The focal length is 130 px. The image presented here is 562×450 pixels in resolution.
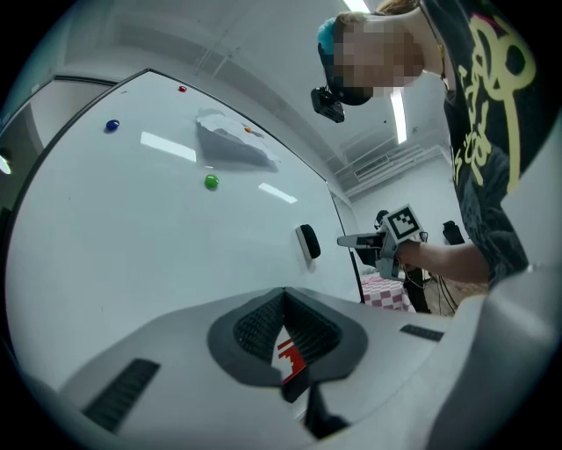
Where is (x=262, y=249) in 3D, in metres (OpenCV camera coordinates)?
(-0.049, 0.054, 0.297)

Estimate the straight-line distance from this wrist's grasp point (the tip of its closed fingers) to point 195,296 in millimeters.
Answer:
158

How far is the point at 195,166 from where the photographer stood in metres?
0.24

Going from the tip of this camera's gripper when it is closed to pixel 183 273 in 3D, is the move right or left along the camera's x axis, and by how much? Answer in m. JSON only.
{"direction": "left", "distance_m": 0.156}

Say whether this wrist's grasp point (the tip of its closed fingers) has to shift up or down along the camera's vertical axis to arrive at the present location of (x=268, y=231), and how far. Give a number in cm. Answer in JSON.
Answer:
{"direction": "up", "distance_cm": 3.8}

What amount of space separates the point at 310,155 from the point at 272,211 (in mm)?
2759

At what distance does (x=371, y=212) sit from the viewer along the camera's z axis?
11.273 ft

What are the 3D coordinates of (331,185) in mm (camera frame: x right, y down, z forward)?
(1121, -935, 2940)

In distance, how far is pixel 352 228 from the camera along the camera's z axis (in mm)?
3102

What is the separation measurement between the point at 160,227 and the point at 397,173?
4623mm

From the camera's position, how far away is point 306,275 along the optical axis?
0.38 meters

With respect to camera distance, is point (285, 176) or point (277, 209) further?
point (285, 176)

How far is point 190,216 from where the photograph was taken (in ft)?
0.66

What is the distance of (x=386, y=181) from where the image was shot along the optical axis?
3229mm

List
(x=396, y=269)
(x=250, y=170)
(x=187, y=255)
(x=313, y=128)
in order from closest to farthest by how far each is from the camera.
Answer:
(x=187, y=255) < (x=396, y=269) < (x=250, y=170) < (x=313, y=128)

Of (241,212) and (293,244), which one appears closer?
(241,212)

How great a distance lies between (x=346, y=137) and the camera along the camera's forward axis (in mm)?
2616

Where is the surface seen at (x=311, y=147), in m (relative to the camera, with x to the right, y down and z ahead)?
(0.653, -1.857, 2.834)

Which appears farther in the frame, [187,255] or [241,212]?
[241,212]

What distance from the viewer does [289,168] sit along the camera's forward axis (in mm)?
581

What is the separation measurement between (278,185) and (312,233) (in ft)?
0.66

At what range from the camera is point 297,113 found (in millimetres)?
2092

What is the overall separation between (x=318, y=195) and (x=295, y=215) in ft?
1.14

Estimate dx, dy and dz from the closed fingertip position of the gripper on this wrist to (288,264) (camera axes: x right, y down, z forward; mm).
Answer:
(5, 48, 232)

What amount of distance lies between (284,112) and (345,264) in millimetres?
2741

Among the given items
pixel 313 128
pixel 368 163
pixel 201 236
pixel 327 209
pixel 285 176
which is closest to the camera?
pixel 201 236

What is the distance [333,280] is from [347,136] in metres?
3.38
